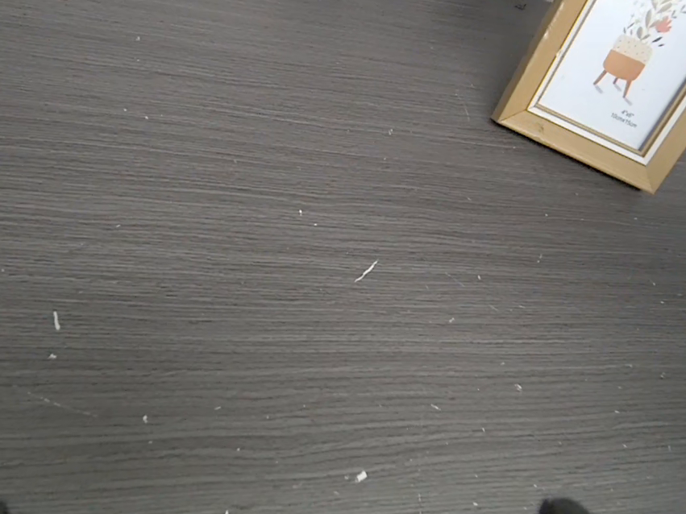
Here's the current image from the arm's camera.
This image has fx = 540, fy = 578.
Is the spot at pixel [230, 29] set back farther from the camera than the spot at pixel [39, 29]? Yes
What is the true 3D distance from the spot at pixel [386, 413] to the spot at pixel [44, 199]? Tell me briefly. About 8.9 in apart.
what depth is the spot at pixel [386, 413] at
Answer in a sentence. It's about 12.2 in away.
